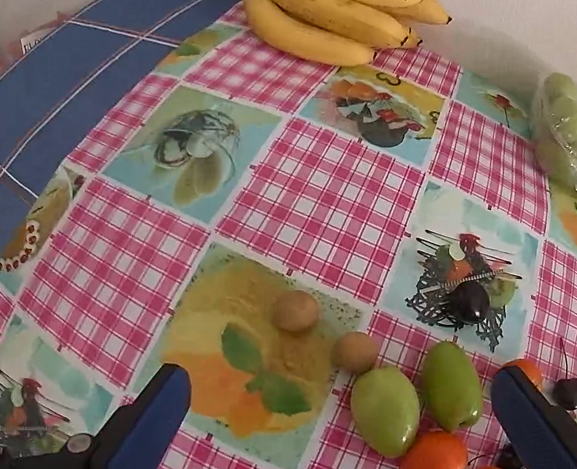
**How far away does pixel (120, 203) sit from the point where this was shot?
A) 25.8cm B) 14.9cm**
A

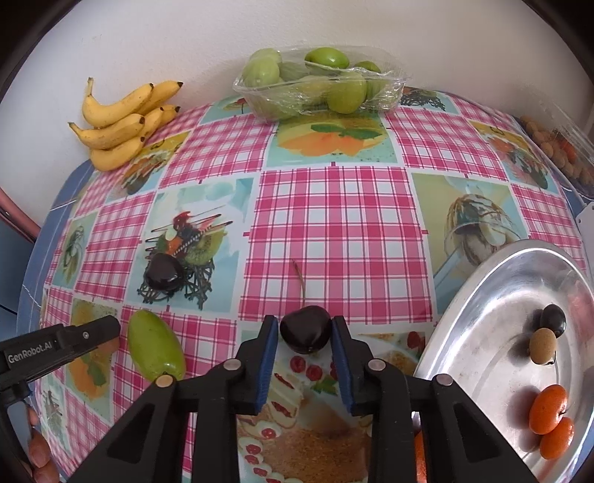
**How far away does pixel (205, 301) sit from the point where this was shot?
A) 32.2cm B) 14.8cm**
B

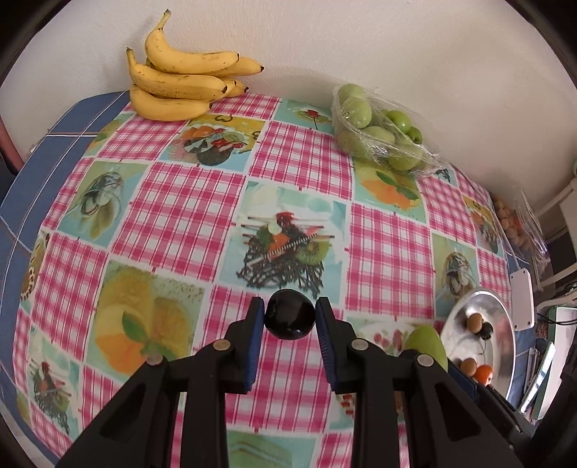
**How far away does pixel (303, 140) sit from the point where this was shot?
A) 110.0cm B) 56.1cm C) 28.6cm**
C

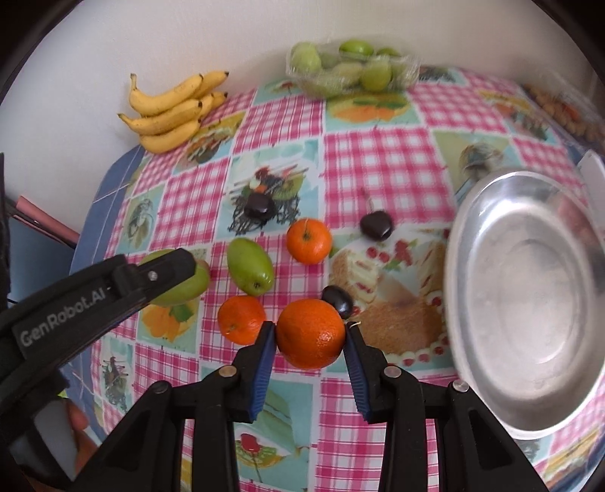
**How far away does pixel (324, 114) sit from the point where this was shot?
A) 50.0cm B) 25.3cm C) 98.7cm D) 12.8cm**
B

